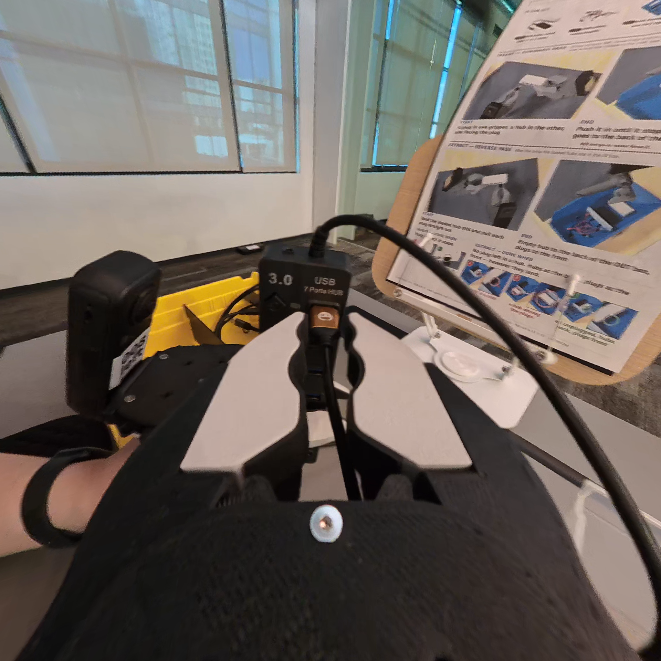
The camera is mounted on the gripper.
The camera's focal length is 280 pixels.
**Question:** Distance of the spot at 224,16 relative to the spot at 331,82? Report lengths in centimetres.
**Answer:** 100.4 cm

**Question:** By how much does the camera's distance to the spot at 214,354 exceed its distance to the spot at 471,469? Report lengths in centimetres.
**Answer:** 15.1 cm

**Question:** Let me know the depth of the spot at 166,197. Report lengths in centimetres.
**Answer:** 240.1 cm

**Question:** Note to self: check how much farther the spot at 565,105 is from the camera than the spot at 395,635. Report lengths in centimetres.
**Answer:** 26.8 cm

